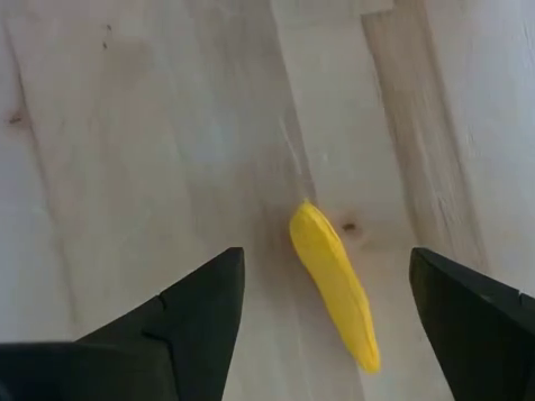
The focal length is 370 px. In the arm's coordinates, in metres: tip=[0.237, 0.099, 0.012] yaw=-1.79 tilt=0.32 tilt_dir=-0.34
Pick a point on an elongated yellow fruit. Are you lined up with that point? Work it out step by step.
Elongated yellow fruit: pixel (334, 283)
Spot straight below the gripper: (333, 253)
Error right in the picture ≈ 0.001 m
Error up in the picture ≈ -0.010 m
Picture right, in the arm's axes = (cos(yaw), sin(yaw)) = (cos(-1.79), sin(-1.79)) = (-0.217, -0.976)
Picture up, in the arm's axes = (-sin(yaw), cos(yaw)) = (0.976, -0.217)
Move = error right × picture right + error up × picture up = 0.001 × (-0.217, -0.976) + (-0.010) × (0.976, -0.217) = (-0.010, 0.001) m
Goal = tip + move = (0.237, 0.099) + (-0.010, 0.001) = (0.227, 0.100) m
Distance to move = √((-0.010)² + 0.001²) = 0.010 m
Lined up (within 0.02 m)? 0.010 < 0.02, so yes
